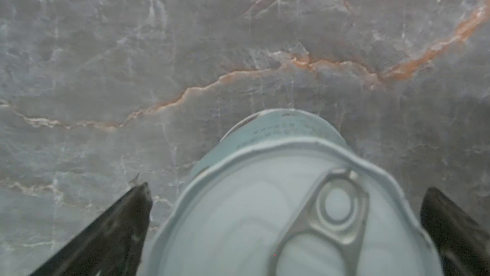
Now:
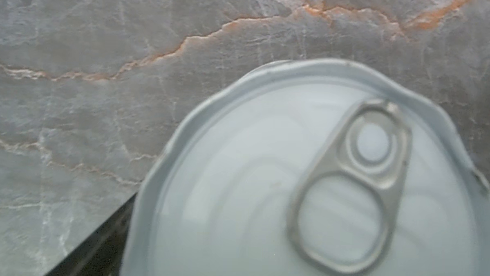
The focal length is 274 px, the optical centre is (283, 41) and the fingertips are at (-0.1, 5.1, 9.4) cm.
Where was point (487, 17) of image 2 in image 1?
[456, 68]
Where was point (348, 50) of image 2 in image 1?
[331, 98]
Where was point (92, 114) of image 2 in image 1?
[102, 158]
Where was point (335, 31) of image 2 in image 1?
[320, 82]
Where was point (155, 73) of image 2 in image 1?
[158, 121]
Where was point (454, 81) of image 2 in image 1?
[427, 126]
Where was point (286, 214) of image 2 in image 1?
[267, 266]
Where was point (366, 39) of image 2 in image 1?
[348, 88]
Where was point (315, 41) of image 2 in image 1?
[302, 91]
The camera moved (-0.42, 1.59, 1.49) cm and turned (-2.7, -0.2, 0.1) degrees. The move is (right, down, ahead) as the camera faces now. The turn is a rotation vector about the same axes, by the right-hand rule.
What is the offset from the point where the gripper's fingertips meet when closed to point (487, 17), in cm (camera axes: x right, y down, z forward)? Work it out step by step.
Same point in image 1: (456, 68)
Lens distortion: small, but non-square pixels can throw off triangulation
Depth by eye ≈ 12.2 cm
Right of the camera = (x − centre x) × depth ÷ focal length = (487 − 283) × 12.2 ÷ 274 = 9.1 cm
Down from the camera = (y − centre y) × depth ÷ focal length = (17 − 41) × 12.2 ÷ 274 = -1.1 cm
Offset = (right, down, depth) − fingertips = (9.1, -1.1, 12.2) − (-0.1, 5.1, 9.4) = (9.2, -6.2, 2.8) cm
Would the fingertips close on that exact spot? no
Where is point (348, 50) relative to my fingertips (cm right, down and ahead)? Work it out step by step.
Same point in image 1: (331, 98)
Lens distortion: small, but non-square pixels can throw off triangulation
Depth by eye ≈ 11.8 cm
Right of the camera = (x − centre x) × depth ÷ focal length = (348 − 283) × 11.8 ÷ 274 = 2.8 cm
Down from the camera = (y − centre y) × depth ÷ focal length = (50 − 41) × 11.8 ÷ 274 = 0.4 cm
Offset = (right, down, depth) − fingertips = (2.8, 0.4, 11.8) − (-0.1, 5.1, 9.4) = (2.9, -4.7, 2.4) cm
Would the fingertips close on that exact spot? no
